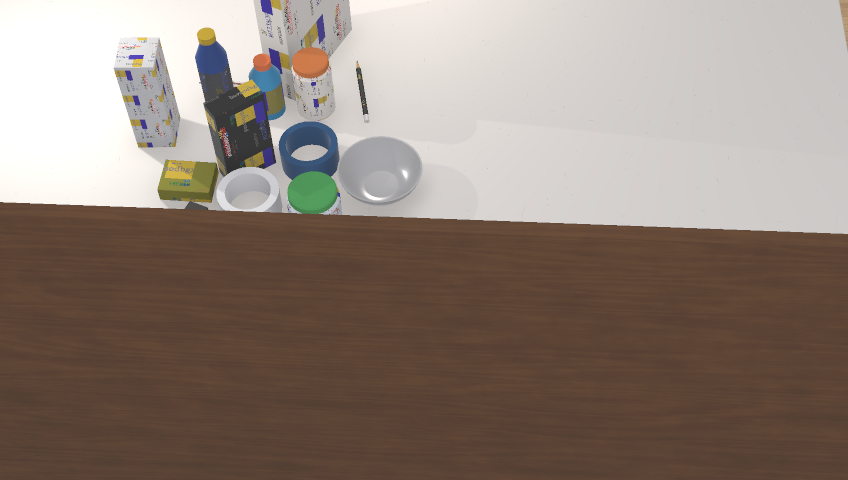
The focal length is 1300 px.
The distance separating the box seen at 188,181 and the jar seen at 313,84 is roughly 27cm.
The z-distance from the camera to the box seen at 188,181 is 219cm.
The spot at pixel 372,182 lies at a distance from the bowl seen at 379,170 of about 3cm.
Measured from the camera, the jar seen at 313,84 is 222cm away.
The actual distance between the spot at pixel 319,37 and the spot at pixel 554,116 is close to 44cm.
Measured from the camera, the bowl seen at 379,170 is 222cm away.
The scene depth at the spot at pixel 231,37 is 243cm.
